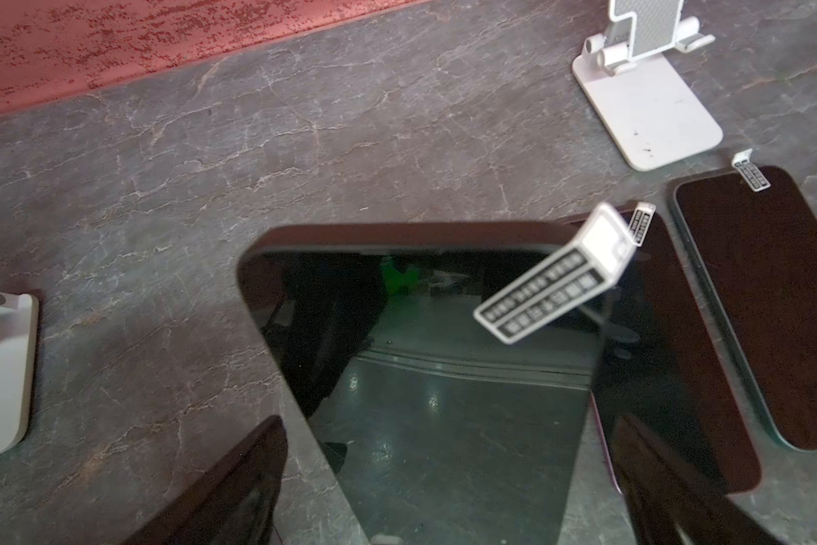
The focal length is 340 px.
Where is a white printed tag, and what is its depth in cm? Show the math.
Pixel: (580, 270)
Opposite edges: (497, 336), (628, 226)
Size in pixels = √((628 − 497)² + (336 − 226)²) = 171 px
Real size ≈ 2.9 cm
Distance = focal length × real size ÷ size in pixels = 340 × 2.9 ÷ 171 = 5.8 cm
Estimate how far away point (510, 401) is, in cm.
7.7
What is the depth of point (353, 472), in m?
0.109
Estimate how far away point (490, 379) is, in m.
0.074
